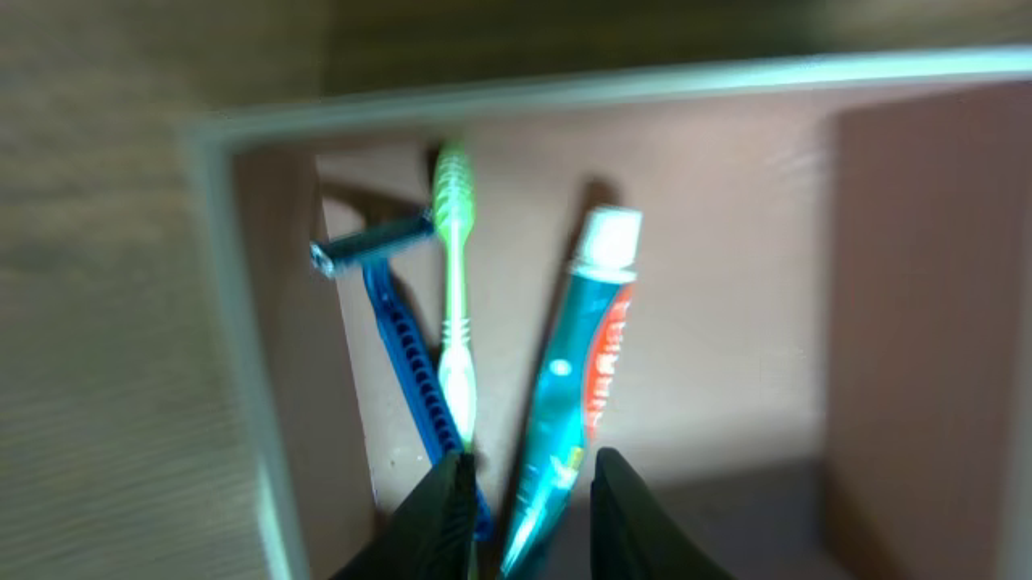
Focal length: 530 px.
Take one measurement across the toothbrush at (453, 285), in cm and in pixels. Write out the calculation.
Physical size ≈ 9.3 cm
Edge pixels: (453, 142), (453, 419)
Apparent size = 419 − 142 = 277 px
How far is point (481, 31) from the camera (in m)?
0.172
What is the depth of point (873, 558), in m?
0.205
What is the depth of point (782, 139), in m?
0.194
